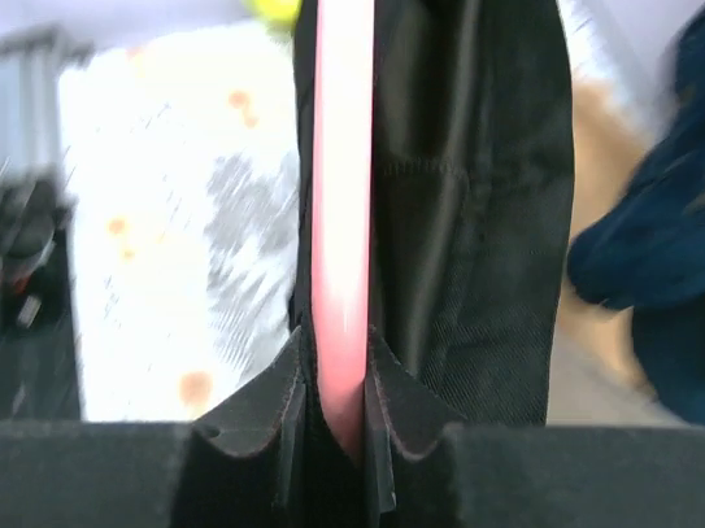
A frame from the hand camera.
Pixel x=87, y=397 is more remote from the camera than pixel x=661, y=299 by 257 millimetres.
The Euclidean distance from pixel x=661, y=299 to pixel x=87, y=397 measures 518 millimetres.
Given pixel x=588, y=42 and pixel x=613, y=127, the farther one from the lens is pixel x=588, y=42.
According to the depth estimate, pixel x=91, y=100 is 659 millimetres from the camera.
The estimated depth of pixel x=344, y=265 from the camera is 97 millimetres.
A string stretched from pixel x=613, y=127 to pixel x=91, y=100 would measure 643 millimetres.
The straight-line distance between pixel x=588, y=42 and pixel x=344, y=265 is 733 millimetres.
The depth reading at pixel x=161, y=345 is 538 millimetres.
